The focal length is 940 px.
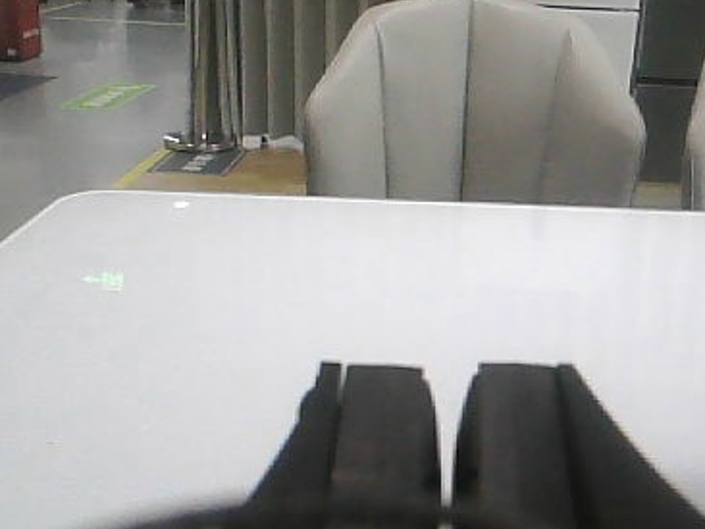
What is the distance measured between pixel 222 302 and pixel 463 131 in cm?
79.3

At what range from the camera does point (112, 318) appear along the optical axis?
65.9 cm

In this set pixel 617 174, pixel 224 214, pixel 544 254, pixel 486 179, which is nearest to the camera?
pixel 544 254

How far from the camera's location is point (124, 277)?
727 mm

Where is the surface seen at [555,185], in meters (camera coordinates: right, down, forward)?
(0.294, -0.114, 1.343)

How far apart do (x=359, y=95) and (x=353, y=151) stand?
80 mm

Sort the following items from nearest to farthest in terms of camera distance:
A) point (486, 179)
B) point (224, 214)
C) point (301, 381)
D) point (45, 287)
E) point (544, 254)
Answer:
1. point (301, 381)
2. point (45, 287)
3. point (544, 254)
4. point (224, 214)
5. point (486, 179)

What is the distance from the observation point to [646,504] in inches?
3.77

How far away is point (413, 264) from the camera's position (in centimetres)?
76.7

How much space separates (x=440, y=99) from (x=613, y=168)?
10.98 inches

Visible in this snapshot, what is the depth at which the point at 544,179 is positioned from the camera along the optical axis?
1.359 meters

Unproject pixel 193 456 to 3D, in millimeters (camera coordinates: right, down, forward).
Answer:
(-80, 98, 503)

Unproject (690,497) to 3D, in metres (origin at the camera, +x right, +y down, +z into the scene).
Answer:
(0.169, 0.116, 0.467)

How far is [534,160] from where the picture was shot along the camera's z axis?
1.365 meters

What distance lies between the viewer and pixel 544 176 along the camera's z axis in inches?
53.50

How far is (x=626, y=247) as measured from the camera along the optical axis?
0.815 metres

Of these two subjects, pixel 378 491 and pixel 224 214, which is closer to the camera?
pixel 378 491

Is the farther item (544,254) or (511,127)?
(511,127)

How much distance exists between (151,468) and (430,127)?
0.967 meters

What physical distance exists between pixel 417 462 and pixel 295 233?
0.718 meters

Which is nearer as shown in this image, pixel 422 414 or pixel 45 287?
pixel 422 414

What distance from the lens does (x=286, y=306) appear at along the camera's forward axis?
0.687m

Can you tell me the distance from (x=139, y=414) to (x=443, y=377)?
0.586 ft
